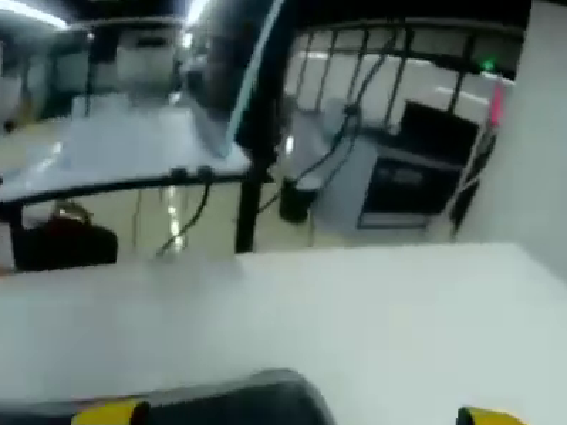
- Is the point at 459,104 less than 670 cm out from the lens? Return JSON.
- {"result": true}
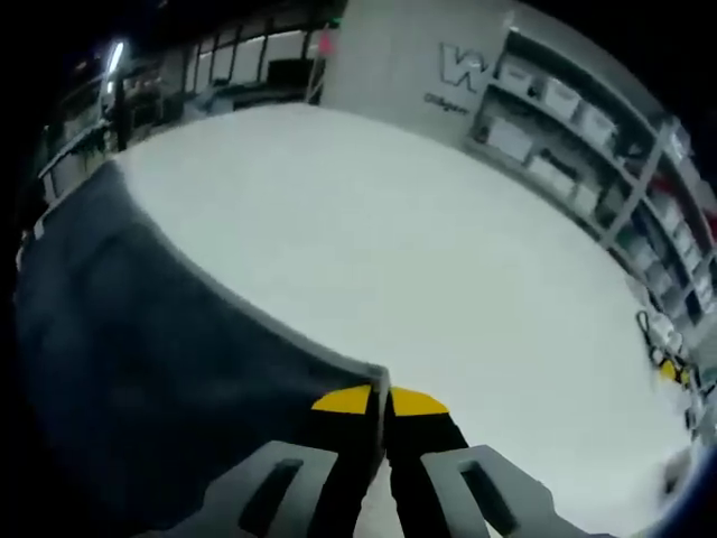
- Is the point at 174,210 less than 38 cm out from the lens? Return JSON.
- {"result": true}
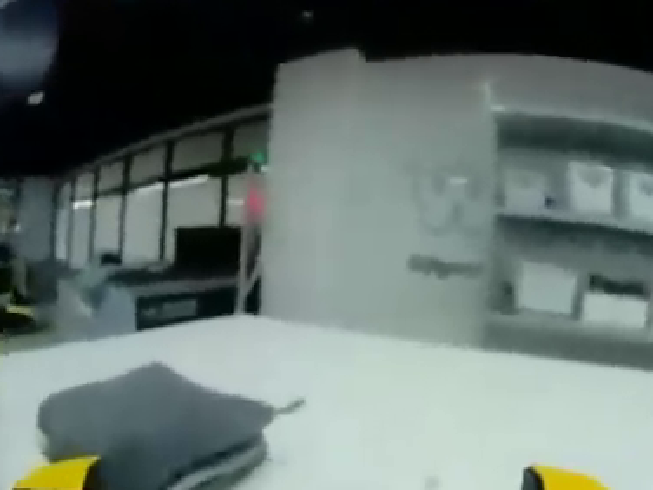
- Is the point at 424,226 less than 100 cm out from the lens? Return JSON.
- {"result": false}
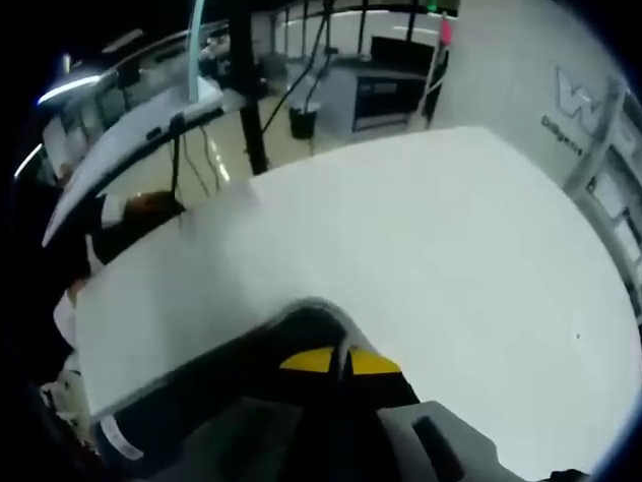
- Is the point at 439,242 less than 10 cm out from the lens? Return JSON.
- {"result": false}
